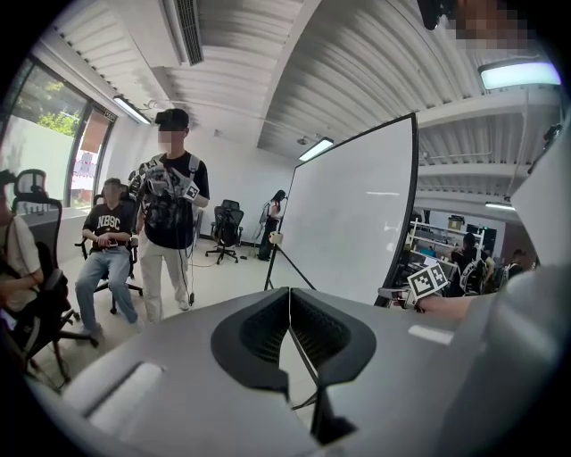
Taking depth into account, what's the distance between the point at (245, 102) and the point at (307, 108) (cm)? 103.1 cm.
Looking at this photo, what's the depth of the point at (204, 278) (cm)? 167.4 cm.
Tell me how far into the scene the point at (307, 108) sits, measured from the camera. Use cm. 170.4 cm.
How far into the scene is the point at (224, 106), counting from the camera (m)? 1.864 m.
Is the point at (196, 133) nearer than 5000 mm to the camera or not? Yes.
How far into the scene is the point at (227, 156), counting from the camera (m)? 3.019 m.
